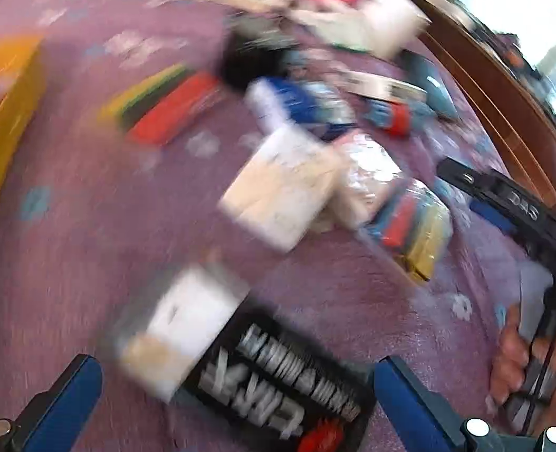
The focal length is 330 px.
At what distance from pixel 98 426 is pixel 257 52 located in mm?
264

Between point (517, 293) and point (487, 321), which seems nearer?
point (487, 321)

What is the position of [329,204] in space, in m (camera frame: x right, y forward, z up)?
(0.034, 0.214, 0.014)

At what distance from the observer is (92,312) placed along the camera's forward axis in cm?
12.9

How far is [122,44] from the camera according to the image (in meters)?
0.246

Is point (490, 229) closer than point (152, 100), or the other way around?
point (152, 100)

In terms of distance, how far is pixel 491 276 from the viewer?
0.263 m

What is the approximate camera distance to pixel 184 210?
0.178m

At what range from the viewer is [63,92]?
19.4cm

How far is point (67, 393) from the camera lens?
0.069 m

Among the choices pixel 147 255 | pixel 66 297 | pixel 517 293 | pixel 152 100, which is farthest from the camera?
pixel 517 293

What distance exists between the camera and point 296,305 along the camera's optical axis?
0.172m

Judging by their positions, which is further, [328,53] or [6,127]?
[328,53]

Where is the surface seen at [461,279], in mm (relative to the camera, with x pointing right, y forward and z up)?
(156, 240, -40)

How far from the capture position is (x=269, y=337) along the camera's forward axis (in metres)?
0.115

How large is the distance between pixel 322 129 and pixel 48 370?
0.760ft

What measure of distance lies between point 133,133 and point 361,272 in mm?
168

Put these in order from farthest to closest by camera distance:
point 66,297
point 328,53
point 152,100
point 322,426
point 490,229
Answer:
1. point 328,53
2. point 490,229
3. point 152,100
4. point 66,297
5. point 322,426

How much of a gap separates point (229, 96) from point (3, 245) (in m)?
0.199

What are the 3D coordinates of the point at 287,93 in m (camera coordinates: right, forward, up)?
(0.010, 0.236, 0.102)

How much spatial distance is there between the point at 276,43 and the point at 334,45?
181mm

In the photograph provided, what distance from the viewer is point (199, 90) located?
0.217 meters

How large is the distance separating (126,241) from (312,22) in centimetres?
38.5
